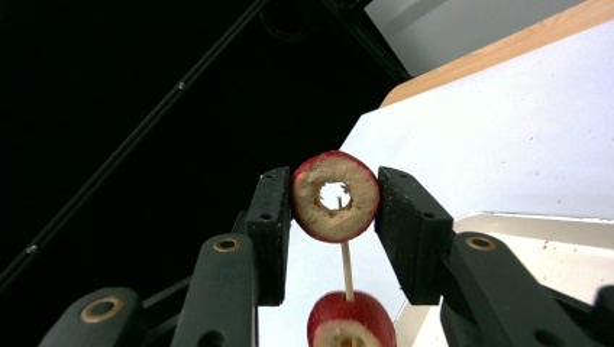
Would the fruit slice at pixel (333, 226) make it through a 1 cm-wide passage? No
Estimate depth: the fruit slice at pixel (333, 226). 8 cm
